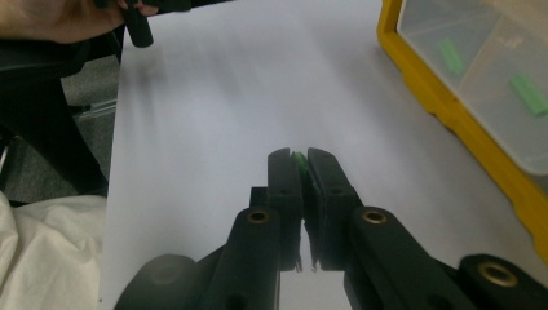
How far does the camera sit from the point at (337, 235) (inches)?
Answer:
I'd say 3.1 inches.
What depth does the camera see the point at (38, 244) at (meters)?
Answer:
I'd say 0.303 meters.
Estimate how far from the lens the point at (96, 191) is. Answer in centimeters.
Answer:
It's about 47.6 centimeters away.
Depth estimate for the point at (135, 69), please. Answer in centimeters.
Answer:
36.6 centimeters, roughly.
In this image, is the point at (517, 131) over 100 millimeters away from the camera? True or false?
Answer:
True
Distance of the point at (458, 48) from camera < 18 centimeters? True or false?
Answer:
False
